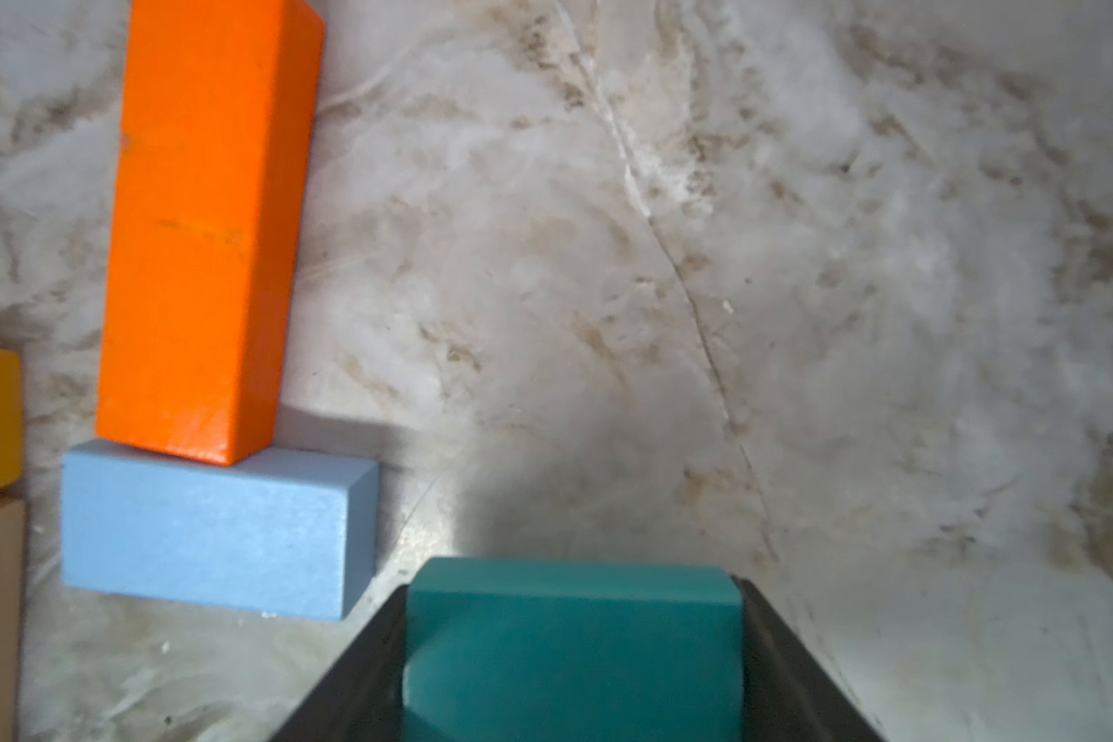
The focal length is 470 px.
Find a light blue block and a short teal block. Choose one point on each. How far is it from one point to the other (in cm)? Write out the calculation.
Light blue block: at (254, 535), depth ≈ 9.7 cm
Short teal block: at (563, 661), depth ≈ 8.1 cm
Gap in the image plane ≈ 6.5 cm
Depth gap = 9.7 - 8.1 = 1.6 cm
Distance = √(gap in the image plane² + depth gap²) = √(6.5² + 1.6²) = 6.7 cm
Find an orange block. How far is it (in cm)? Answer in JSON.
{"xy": [227, 33], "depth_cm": 8.8}
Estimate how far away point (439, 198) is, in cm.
10.4
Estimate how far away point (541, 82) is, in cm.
10.1
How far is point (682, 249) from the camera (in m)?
0.104
